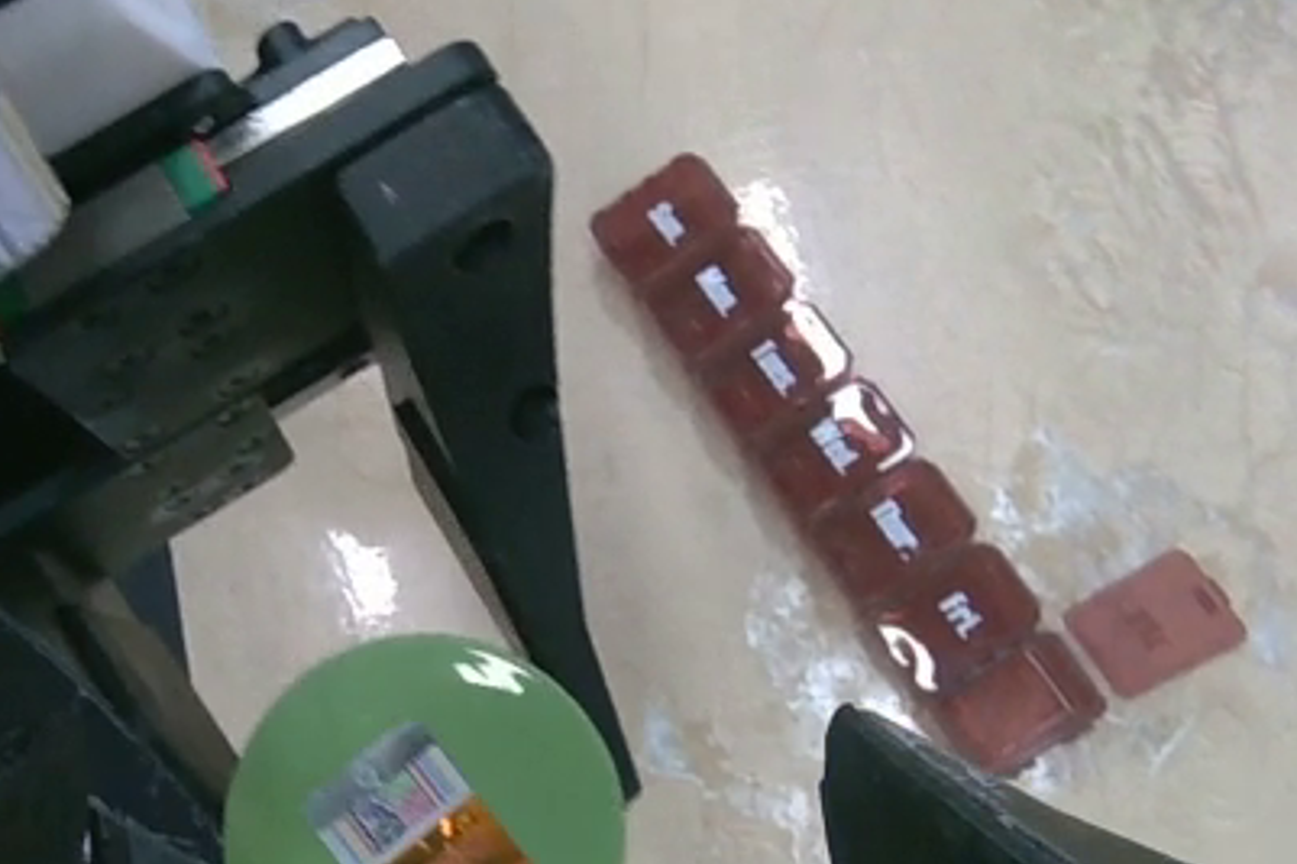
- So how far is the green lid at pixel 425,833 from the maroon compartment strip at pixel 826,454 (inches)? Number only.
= 9.3
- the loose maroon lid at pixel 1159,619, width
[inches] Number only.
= 1.5
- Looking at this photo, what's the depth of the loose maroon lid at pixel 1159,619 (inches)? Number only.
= 12.5
